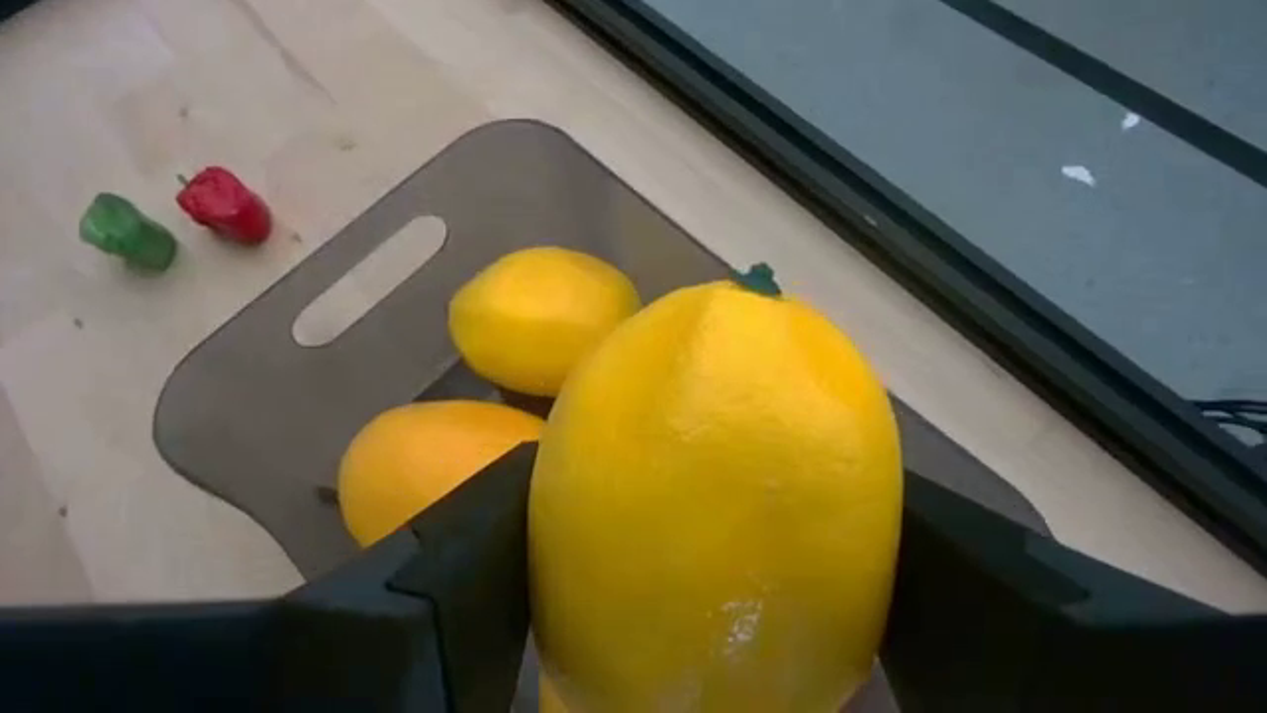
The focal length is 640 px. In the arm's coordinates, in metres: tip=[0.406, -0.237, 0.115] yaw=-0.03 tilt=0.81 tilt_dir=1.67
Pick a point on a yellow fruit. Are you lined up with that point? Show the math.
Yellow fruit: at (539, 307)
Going straight down, the gripper lands at: (698, 469)
Error right in the picture ≈ -0.049 m
Error up in the picture ≈ 0.070 m
Picture right, in the arm's axes = (cos(yaw), sin(yaw)) = (cos(-0.03), sin(-0.03)) = (1.000, -0.030)
Picture up, in the arm's axes = (-sin(yaw), cos(yaw)) = (0.030, 1.000)
Move = error right × picture right + error up × picture up = -0.049 × (1.000, -0.030) + 0.070 × (0.030, 1.000) = (-0.047, 0.071) m
Goal = tip + move = (0.406, -0.237) + (-0.047, 0.071) = (0.359, -0.166) m
Distance to move = √((-0.047)² + 0.071²) = 0.085 m
Lined up (within 0.02 m)? 0.085 ≥ 0.02, so no
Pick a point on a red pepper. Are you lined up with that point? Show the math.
Red pepper: at (226, 208)
Going straight down, the gripper lands at: (698, 469)
Error right in the picture ≈ -0.196 m
Error up in the picture ≈ 0.142 m
Picture right, in the arm's axes = (cos(yaw), sin(yaw)) = (cos(-0.03), sin(-0.03)) = (1.000, -0.030)
Picture up, in the arm's axes = (-sin(yaw), cos(yaw)) = (0.030, 1.000)
Move = error right × picture right + error up × picture up = -0.196 × (1.000, -0.030) + 0.142 × (0.030, 1.000) = (-0.192, 0.148) m
Goal = tip + move = (0.406, -0.237) + (-0.192, 0.148) = (0.214, -0.089) m
Distance to move = √((-0.192)² + 0.148²) = 0.242 m
Lined up (within 0.02 m)? 0.242 ≥ 0.02, so no
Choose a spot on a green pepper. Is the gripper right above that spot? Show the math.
Green pepper: at (115, 228)
Going straight down, the gripper lands at: (698, 469)
Error right in the picture ≈ -0.242 m
Error up in the picture ≈ 0.134 m
Picture right, in the arm's axes = (cos(yaw), sin(yaw)) = (cos(-0.03), sin(-0.03)) = (1.000, -0.030)
Picture up, in the arm's axes = (-sin(yaw), cos(yaw)) = (0.030, 1.000)
Move = error right × picture right + error up × picture up = -0.242 × (1.000, -0.030) + 0.134 × (0.030, 1.000) = (-0.238, 0.141) m
Goal = tip + move = (0.406, -0.237) + (-0.238, 0.141) = (0.168, -0.096) m
Distance to move = √((-0.238)² + 0.141²) = 0.277 m
Lined up (within 0.02 m)? 0.277 ≥ 0.02, so no
